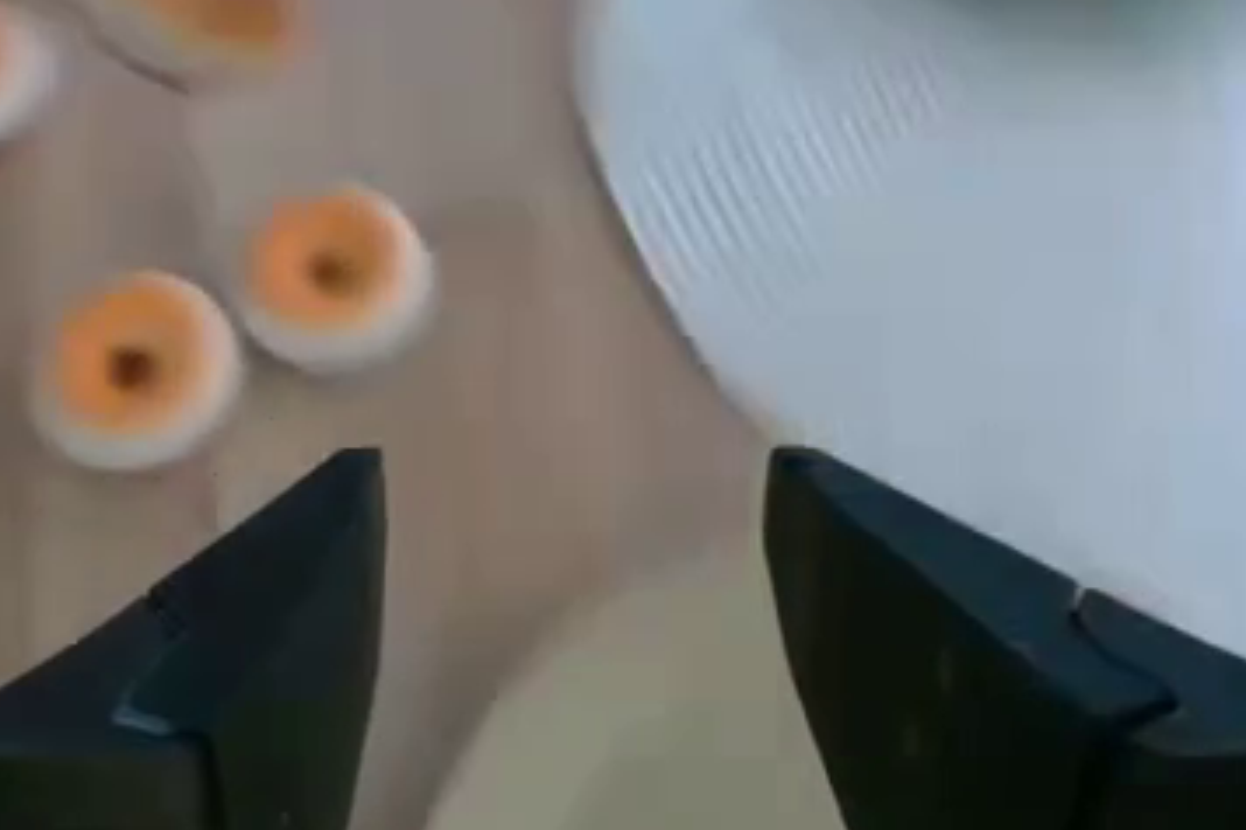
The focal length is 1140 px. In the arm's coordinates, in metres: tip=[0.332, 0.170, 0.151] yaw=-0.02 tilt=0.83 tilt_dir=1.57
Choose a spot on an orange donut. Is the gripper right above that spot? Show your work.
Orange donut: pixel (190, 5)
Spot straight below the gripper: (554, 725)
Gap right in the picture ≈ -0.054 m
Gap up in the picture ≈ 0.080 m
Picture right, in the arm's axes = (cos(yaw), sin(yaw)) = (cos(-0.02), sin(-0.02)) = (1.000, -0.020)
Picture up, in the arm's axes = (-sin(yaw), cos(yaw)) = (0.020, 1.000)
Move = gap right × picture right + gap up × picture up = -0.054 × (1.000, -0.020) + 0.080 × (0.020, 1.000) = (-0.052, 0.081) m
Goal = tip + move = (0.332, 0.170) + (-0.052, 0.081) = (0.280, 0.251) m
Distance to move = √((-0.052)² + 0.081²) = 0.096 m
Lined up (within 0.02 m)? 0.096 ≥ 0.02, so no
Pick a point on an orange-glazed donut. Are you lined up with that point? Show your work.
Orange-glazed donut: pixel (134, 386)
Spot straight below the gripper: (554, 725)
Gap right in the picture ≈ -0.096 m
Gap up in the picture ≈ 0.072 m
Picture right, in the arm's axes = (cos(yaw), sin(yaw)) = (cos(-0.02), sin(-0.02)) = (1.000, -0.020)
Picture up, in the arm's axes = (-sin(yaw), cos(yaw)) = (0.020, 1.000)
Move = gap right × picture right + gap up × picture up = -0.096 × (1.000, -0.020) + 0.072 × (0.020, 1.000) = (-0.095, 0.074) m
Goal = tip + move = (0.332, 0.170) + (-0.095, 0.074) = (0.237, 0.244) m
Distance to move = √((-0.095)² + 0.074²) = 0.120 m
Lined up (within 0.02 m)? 0.120 ≥ 0.02, so no
